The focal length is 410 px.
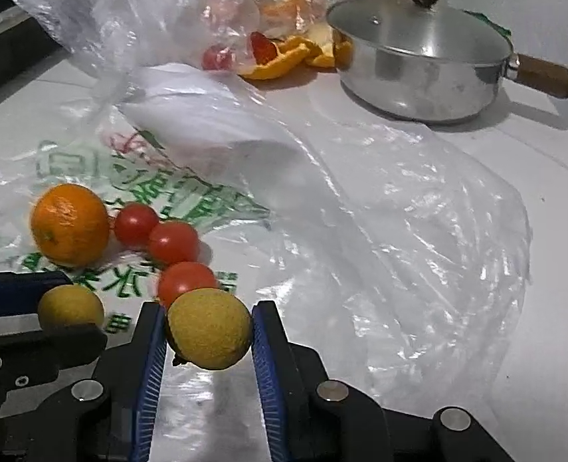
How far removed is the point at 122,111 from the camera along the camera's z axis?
0.21 metres

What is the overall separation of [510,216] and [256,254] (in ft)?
0.42

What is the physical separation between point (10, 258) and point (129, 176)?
0.10 metres

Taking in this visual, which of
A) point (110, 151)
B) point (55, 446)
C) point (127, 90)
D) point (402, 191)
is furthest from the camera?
point (110, 151)

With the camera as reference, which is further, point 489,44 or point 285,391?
point 489,44

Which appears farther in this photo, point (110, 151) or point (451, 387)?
point (110, 151)

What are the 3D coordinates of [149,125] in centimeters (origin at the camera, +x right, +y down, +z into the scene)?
(-7.2, -5.8, 21.0)

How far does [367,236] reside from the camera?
0.18 m

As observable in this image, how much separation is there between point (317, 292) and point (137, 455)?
0.13 metres

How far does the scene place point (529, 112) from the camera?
33.7cm

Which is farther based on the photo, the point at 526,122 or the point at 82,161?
the point at 526,122

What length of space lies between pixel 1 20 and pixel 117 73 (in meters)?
0.18

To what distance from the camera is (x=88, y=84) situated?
1.242 feet

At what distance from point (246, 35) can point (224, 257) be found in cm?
21.9

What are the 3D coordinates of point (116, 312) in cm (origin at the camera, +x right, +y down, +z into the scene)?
(-8.3, 4.2, 19.1)

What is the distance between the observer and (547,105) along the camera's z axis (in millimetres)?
351

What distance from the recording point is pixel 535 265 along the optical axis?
0.701 feet

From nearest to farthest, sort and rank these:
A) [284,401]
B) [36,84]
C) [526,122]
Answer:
[284,401] < [526,122] < [36,84]

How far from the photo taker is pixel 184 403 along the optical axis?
0.16 metres

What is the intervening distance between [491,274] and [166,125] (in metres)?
0.17

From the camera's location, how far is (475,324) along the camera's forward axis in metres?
0.14

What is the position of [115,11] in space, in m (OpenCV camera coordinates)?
(-0.144, -0.197, 0.306)

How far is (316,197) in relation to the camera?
7.64 inches
